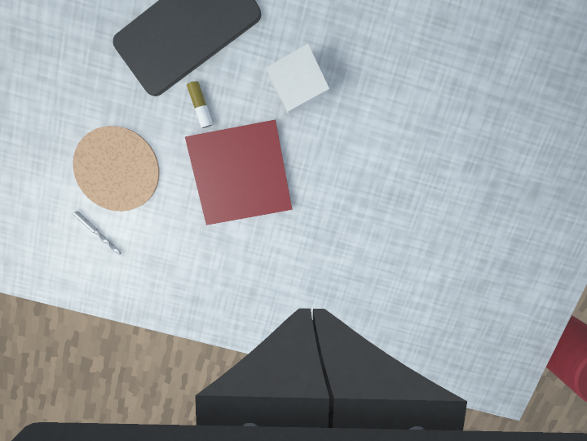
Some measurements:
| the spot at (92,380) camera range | 147.7 cm |
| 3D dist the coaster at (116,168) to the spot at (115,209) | 5.1 cm |
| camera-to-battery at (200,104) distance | 39.5 cm |
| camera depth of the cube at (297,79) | 35.8 cm |
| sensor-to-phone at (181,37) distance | 38.5 cm |
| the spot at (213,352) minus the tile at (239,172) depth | 103.5 cm |
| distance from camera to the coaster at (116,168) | 42.0 cm |
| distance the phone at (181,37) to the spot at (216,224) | 21.6 cm |
